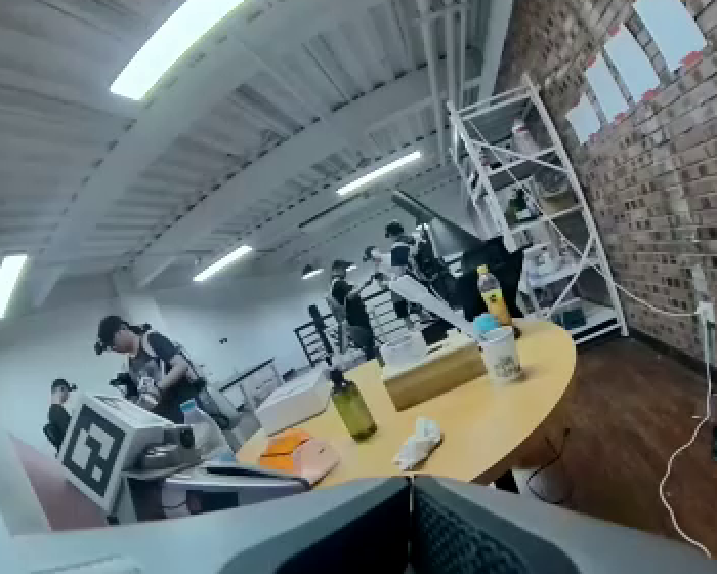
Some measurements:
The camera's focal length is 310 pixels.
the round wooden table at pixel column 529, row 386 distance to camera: 48.4 cm
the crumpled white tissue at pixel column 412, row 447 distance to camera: 44.6 cm
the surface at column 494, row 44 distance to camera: 210.2 cm
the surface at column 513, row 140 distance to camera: 209.9 cm
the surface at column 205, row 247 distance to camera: 481.9 cm
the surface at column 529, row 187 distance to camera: 221.8 cm
